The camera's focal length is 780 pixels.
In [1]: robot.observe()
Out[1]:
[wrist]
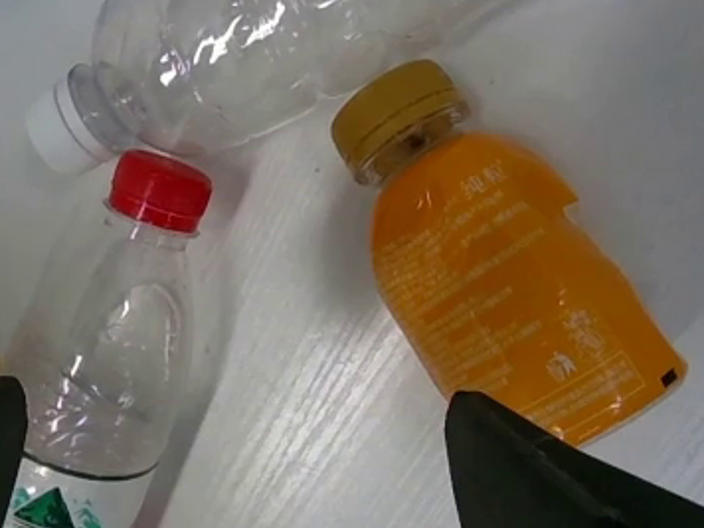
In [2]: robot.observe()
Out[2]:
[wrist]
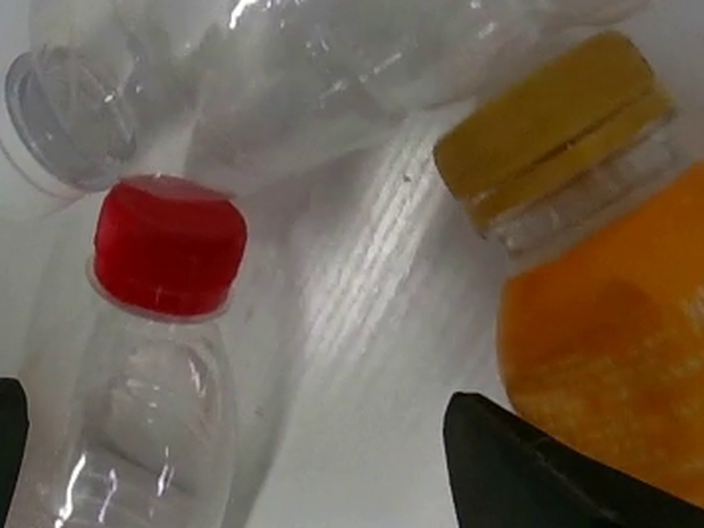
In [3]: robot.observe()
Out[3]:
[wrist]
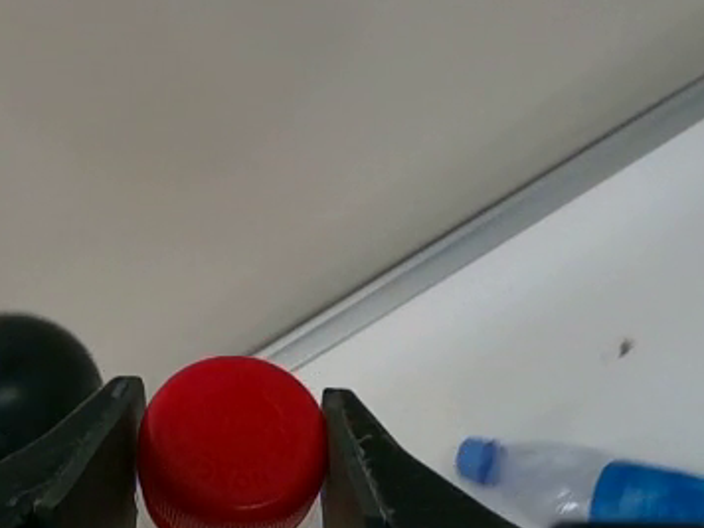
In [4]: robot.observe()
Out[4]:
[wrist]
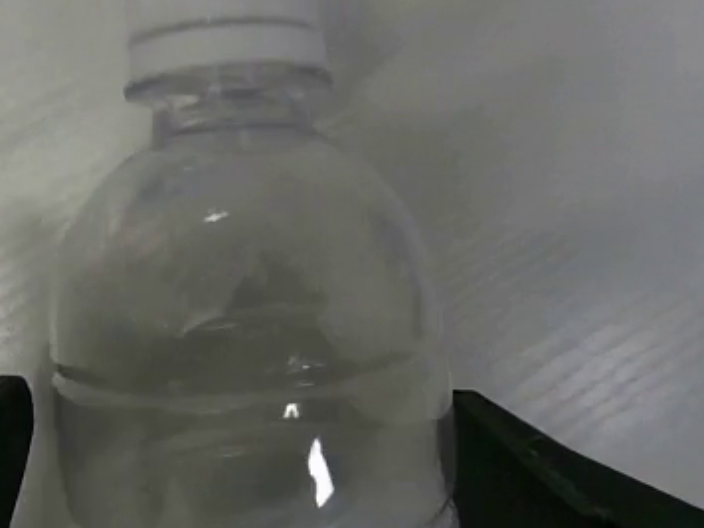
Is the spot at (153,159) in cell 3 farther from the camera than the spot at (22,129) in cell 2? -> Yes.
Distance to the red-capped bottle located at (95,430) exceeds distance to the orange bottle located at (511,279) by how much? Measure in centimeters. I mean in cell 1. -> 3.2
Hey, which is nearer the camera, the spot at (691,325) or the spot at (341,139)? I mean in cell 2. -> spot at (691,325)
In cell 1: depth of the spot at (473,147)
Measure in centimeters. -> 22.5
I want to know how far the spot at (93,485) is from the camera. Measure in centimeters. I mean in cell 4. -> 14.6
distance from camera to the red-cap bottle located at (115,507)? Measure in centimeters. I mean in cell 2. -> 18.8
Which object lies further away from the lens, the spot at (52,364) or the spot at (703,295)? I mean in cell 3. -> spot at (703,295)
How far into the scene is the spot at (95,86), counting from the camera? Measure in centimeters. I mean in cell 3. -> 52.3
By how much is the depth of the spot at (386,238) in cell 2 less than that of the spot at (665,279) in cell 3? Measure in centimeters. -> 42.2
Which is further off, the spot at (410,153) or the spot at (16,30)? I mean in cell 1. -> spot at (16,30)
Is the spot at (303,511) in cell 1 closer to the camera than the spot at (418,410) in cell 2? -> No.
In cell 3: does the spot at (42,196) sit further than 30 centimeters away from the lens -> Yes.
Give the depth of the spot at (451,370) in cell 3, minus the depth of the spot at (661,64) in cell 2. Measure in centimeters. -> 47.4
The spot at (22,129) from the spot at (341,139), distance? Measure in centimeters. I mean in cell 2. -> 6.9
